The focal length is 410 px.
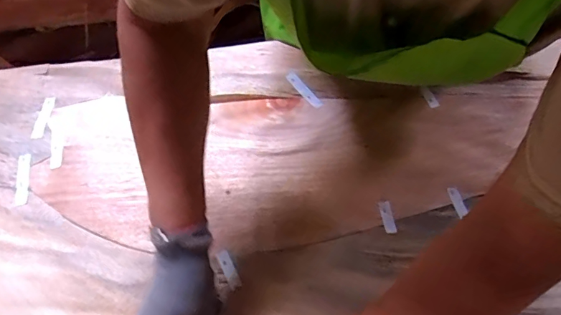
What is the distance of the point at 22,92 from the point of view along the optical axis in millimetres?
564

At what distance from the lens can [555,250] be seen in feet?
0.908

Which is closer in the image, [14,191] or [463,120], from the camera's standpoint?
[14,191]

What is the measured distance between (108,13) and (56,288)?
982 millimetres

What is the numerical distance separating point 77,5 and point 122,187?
885mm

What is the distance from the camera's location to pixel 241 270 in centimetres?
46.8

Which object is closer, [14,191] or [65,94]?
[14,191]

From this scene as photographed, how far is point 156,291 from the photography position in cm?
36.3

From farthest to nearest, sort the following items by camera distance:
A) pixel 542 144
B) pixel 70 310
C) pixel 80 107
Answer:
1. pixel 80 107
2. pixel 70 310
3. pixel 542 144

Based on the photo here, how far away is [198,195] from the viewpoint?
1.248 feet

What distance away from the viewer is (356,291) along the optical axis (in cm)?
46.6

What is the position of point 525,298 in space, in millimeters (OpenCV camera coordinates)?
(170, 98, 286)

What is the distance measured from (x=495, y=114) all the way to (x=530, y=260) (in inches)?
12.86

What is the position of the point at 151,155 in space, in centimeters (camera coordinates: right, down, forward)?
(-11.1, -0.2, 35.2)

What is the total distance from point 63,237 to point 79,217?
0.027m

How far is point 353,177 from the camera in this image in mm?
515

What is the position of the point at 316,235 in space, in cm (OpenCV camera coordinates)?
(4.3, 9.4, 49.1)

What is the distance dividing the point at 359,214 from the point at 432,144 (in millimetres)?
139

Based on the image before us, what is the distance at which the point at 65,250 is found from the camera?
467mm

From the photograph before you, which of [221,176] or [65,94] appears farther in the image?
[65,94]

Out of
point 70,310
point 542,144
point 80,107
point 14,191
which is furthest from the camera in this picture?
point 80,107

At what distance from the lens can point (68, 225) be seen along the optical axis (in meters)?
0.479

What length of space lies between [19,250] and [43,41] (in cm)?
116.0
